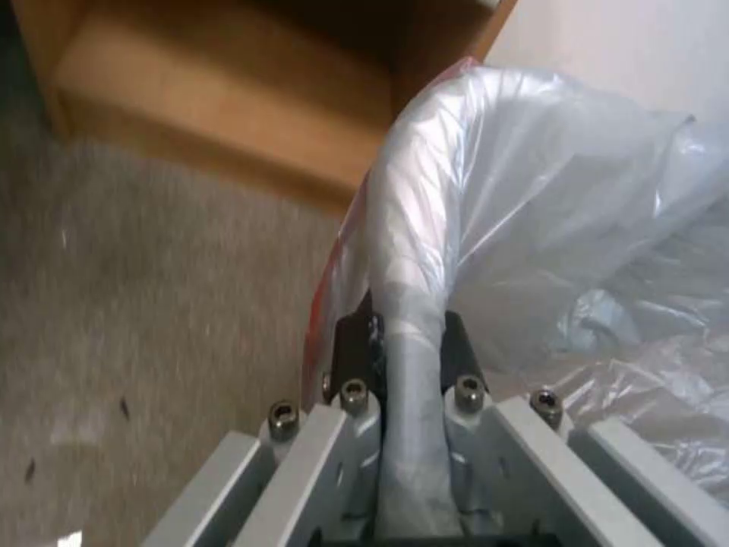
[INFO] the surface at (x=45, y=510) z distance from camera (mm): 314
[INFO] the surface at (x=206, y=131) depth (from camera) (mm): 417
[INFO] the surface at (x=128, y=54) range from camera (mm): 413
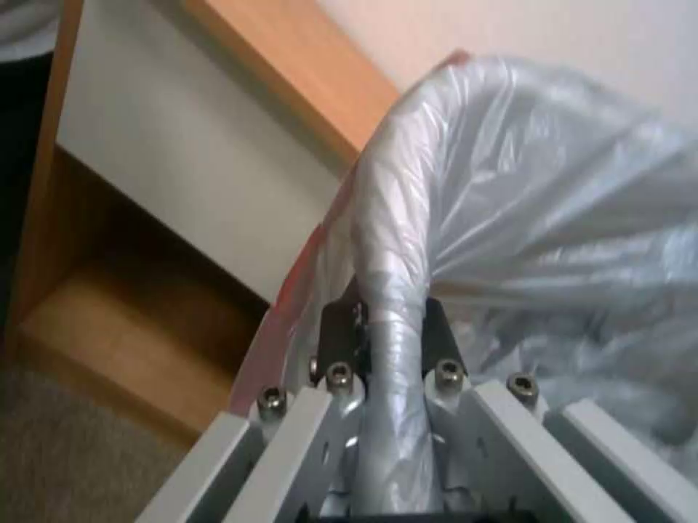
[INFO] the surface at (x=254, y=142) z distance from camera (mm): 309
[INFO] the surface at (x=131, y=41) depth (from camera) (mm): 277
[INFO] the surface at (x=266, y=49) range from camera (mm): 276
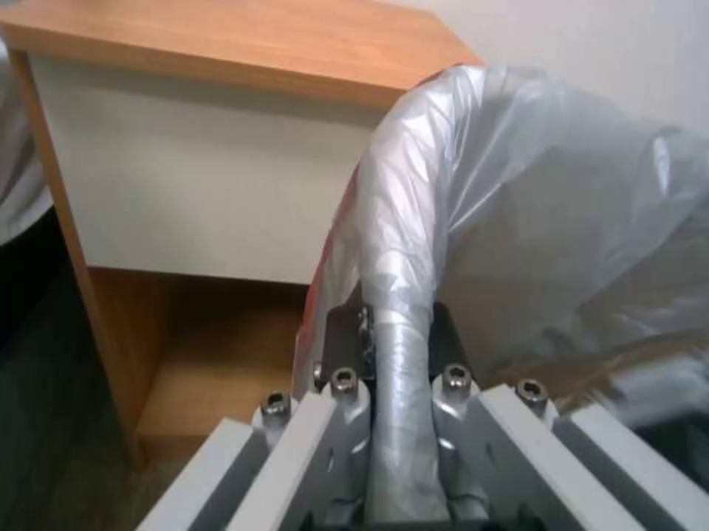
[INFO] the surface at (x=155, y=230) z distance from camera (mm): 335
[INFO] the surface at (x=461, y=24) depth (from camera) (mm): 567
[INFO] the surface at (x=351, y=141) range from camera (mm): 307
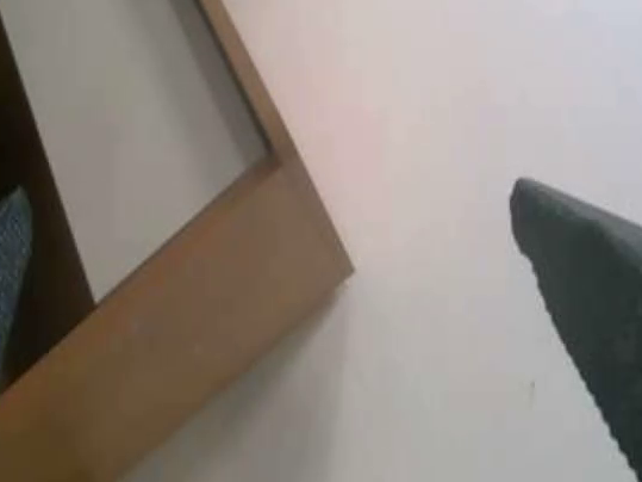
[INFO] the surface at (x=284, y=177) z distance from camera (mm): 400
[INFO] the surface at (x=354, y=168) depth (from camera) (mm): 720
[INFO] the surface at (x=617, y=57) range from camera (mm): 696
